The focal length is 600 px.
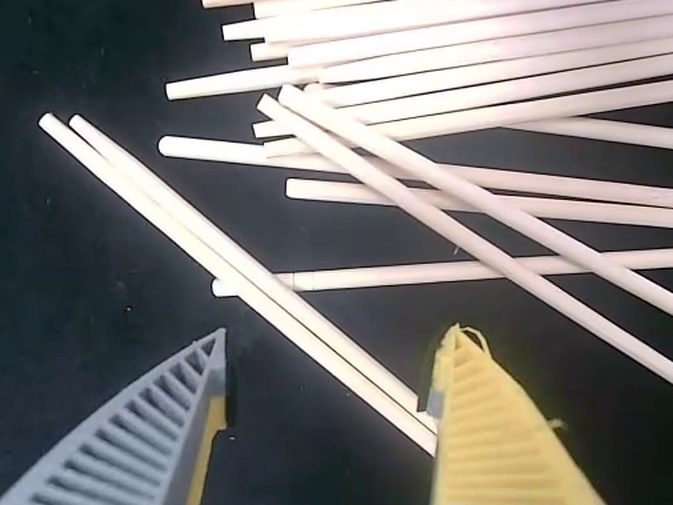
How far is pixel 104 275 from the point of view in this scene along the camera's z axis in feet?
0.600

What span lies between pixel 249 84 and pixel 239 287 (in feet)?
0.198

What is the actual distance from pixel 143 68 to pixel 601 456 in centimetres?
18.5

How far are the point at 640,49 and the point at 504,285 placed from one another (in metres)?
0.077

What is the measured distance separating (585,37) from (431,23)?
4.4 cm

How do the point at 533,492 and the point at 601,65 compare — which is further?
the point at 601,65

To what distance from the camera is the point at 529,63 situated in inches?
7.08

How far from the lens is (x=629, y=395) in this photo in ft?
0.642

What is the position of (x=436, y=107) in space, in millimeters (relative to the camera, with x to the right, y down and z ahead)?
(29, -42, 180)

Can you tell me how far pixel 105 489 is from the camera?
0.275 ft

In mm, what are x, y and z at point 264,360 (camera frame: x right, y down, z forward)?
(-23, 34, 188)

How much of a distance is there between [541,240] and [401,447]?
7.7 cm

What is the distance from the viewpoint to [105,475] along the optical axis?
8.6 cm

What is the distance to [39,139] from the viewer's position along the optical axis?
0.177 metres

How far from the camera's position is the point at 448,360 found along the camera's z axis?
12.7 cm

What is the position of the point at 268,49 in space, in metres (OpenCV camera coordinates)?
(-0.020, -0.059, 0.176)

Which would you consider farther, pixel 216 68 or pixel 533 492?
pixel 216 68

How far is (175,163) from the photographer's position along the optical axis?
0.591 feet

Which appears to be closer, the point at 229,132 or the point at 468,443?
the point at 468,443

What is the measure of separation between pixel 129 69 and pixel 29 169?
0.043 metres

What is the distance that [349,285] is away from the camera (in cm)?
18.6
